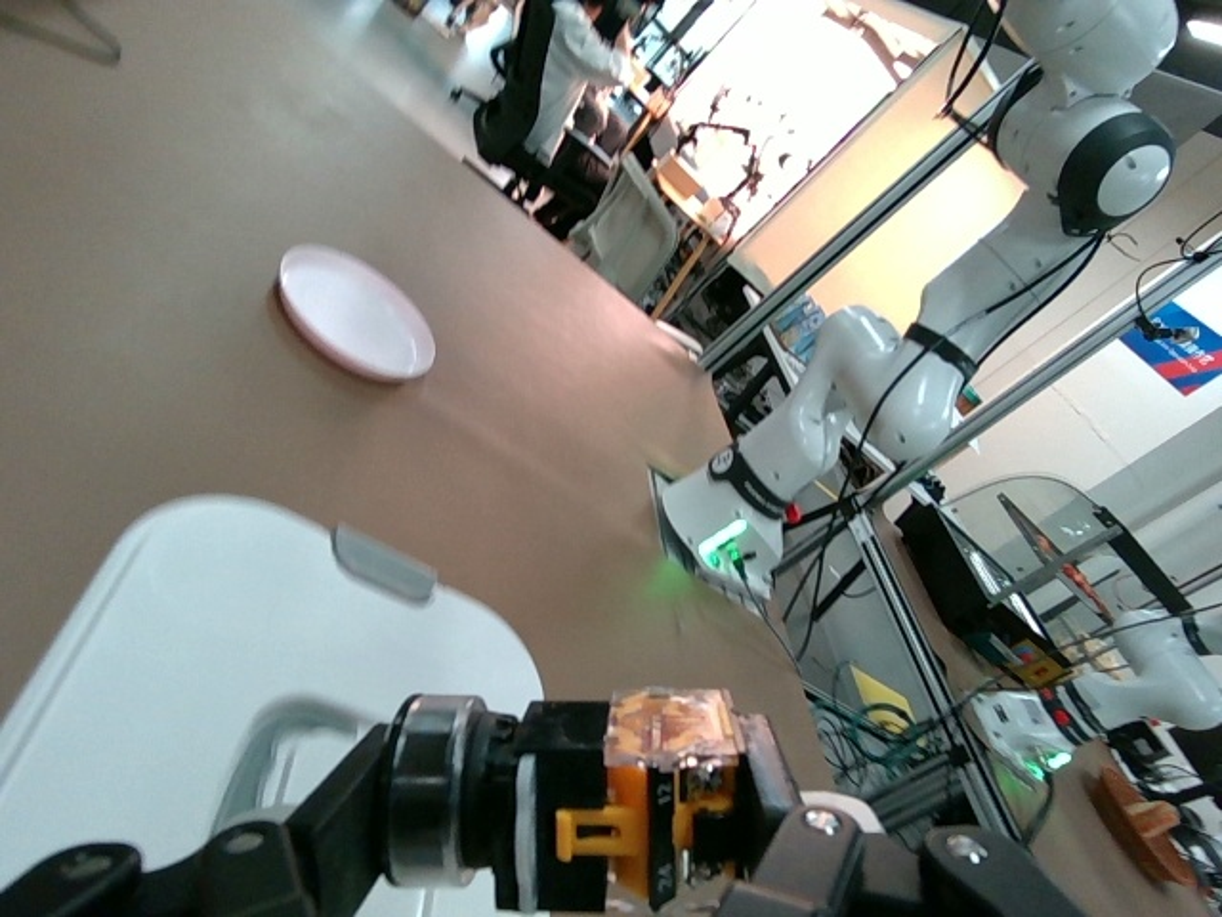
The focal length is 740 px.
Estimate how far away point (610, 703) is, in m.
0.146
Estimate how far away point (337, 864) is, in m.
0.119
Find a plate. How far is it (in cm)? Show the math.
Location: (363, 323)
Endpoints: (280, 260), (425, 369)
Apparent size = sqrt((425 - 280)^2 + (369 - 260)^2) = 181 px
Physical size ≈ 18.8 cm
Depth = focal length * physical size / apparent size = 740 * 18.8 / 181 = 76.9 cm
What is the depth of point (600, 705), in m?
0.145
